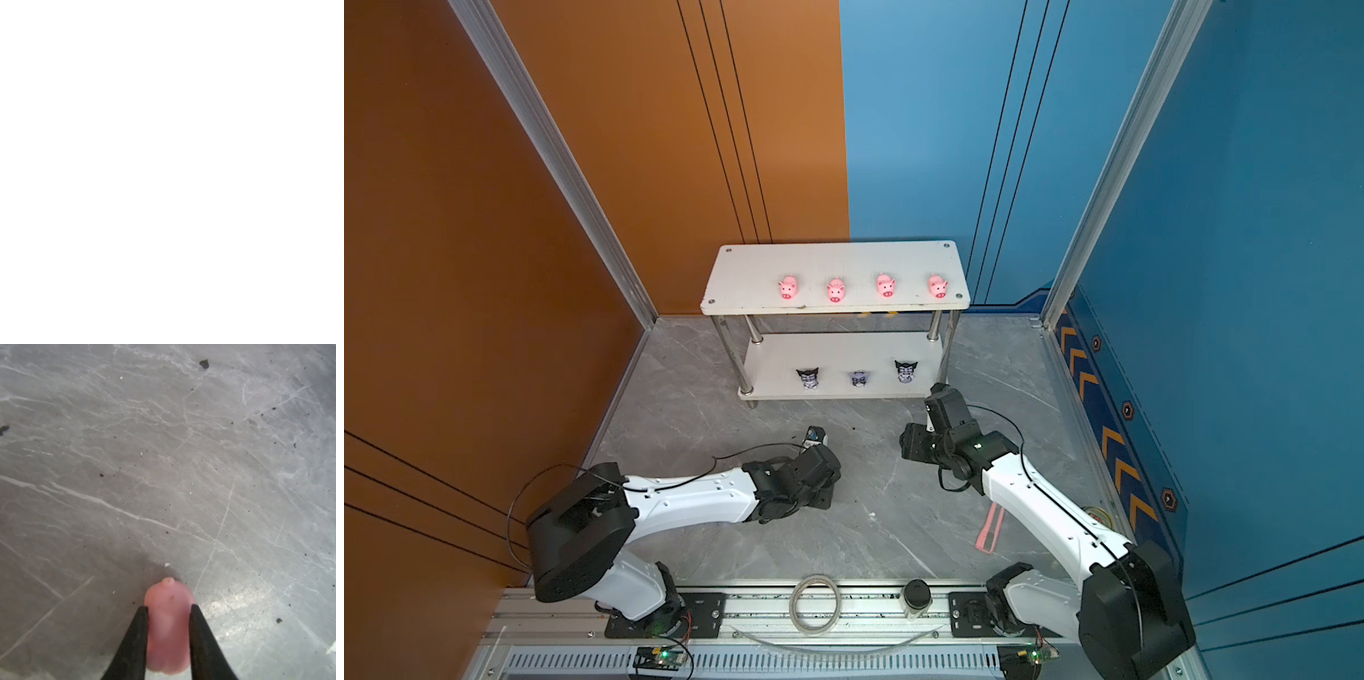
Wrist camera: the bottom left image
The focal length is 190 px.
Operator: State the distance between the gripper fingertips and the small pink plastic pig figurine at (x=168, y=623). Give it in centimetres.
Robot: That's about 0.5 cm.
